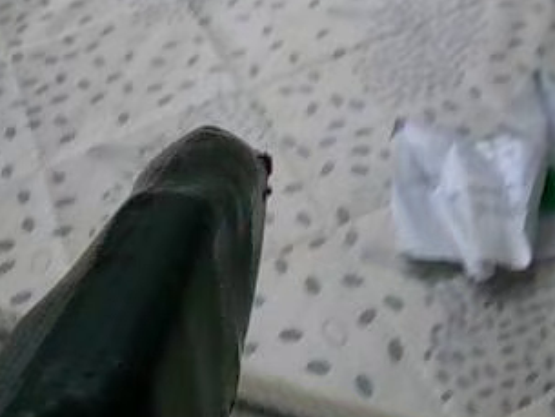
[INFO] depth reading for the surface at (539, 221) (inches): 10.8
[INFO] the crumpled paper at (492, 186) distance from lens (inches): 11.3
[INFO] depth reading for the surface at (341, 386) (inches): 10.6
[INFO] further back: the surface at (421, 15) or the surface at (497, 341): surface at (421, 15)
